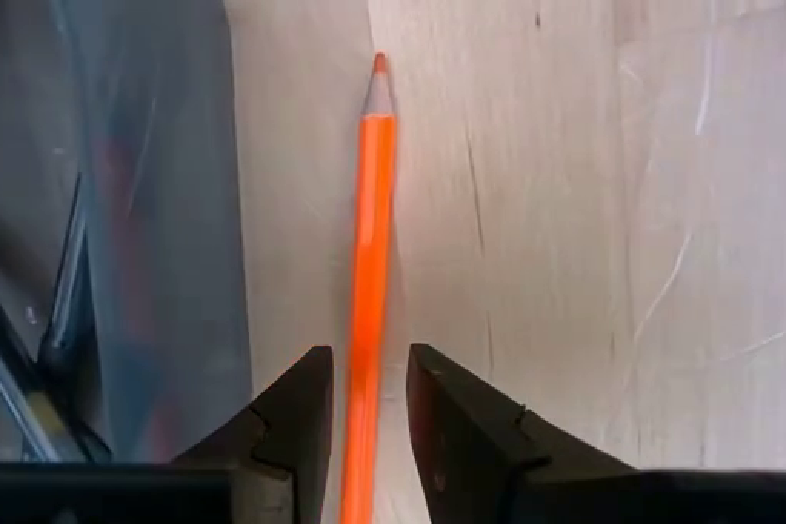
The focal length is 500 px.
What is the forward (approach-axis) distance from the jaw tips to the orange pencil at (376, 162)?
1.1 centimetres

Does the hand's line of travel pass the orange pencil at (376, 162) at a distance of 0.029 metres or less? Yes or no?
no

